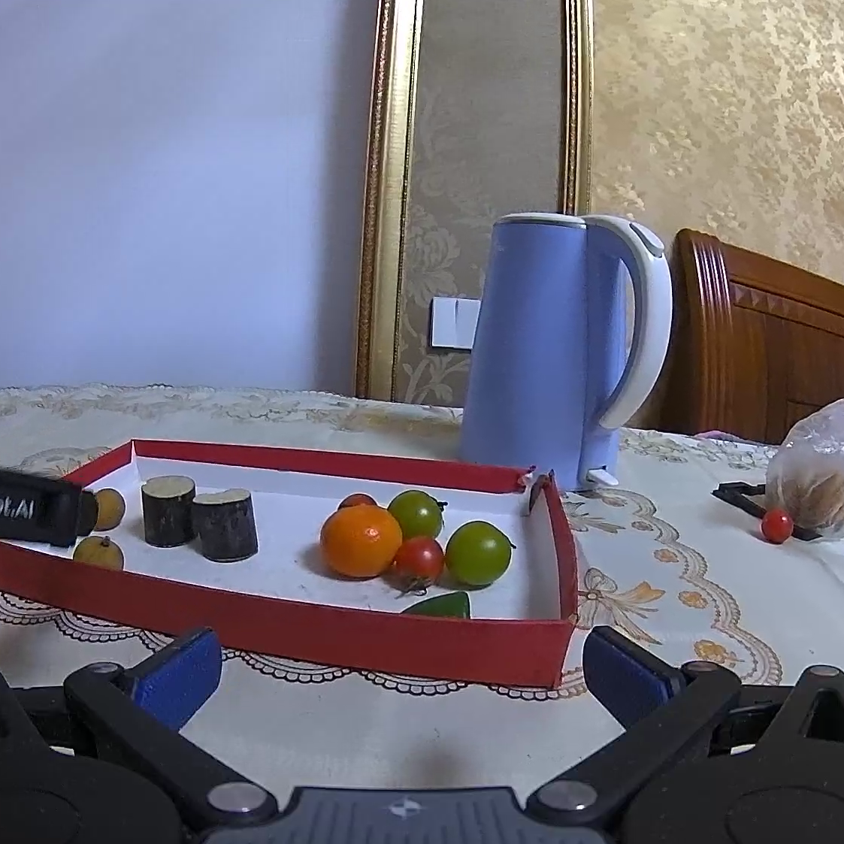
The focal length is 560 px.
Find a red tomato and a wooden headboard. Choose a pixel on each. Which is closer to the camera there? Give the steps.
Red tomato: at (415, 567), depth ≈ 28.9 cm
Wooden headboard: at (770, 340), depth ≈ 95.8 cm
Compare the depths: 28.9 < 95.8
Closer to the camera: red tomato
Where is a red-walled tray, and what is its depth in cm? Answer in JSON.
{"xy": [278, 601], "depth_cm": 21.7}
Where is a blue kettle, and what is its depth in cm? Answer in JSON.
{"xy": [553, 381], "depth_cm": 43.0}
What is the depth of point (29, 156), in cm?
82.0
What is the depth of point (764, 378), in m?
0.97
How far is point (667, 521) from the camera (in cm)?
40.3
